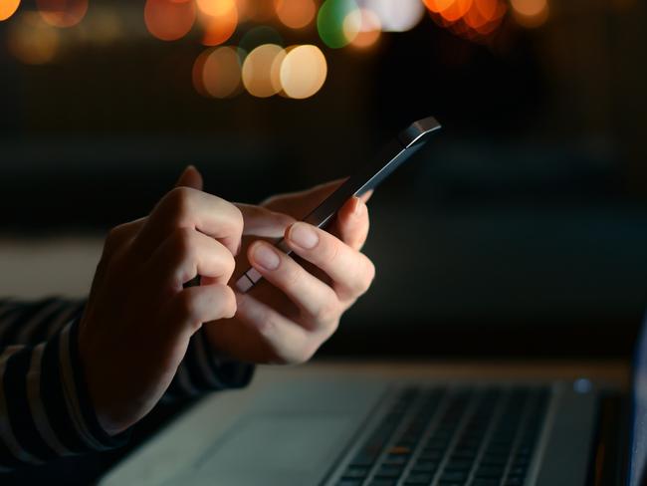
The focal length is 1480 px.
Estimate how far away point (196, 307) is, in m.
0.65
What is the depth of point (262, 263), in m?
0.70
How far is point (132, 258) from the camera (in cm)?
67.0
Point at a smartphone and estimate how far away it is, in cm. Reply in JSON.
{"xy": [359, 184], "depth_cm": 69.2}
